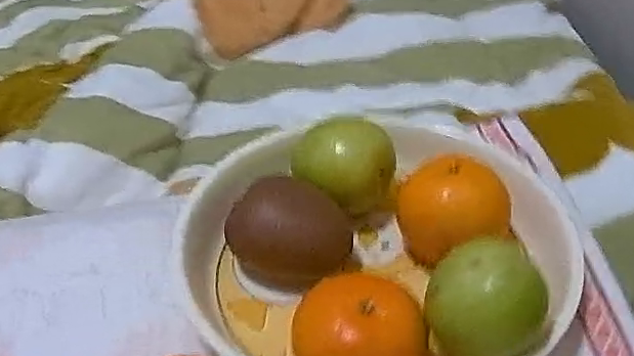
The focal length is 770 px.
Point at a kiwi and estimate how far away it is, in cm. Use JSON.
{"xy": [288, 232], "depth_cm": 36.7}
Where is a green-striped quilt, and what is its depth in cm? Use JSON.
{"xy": [3, 65], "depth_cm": 93.5}
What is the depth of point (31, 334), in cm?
37.6
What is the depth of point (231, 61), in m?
0.911
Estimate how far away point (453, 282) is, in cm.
30.1
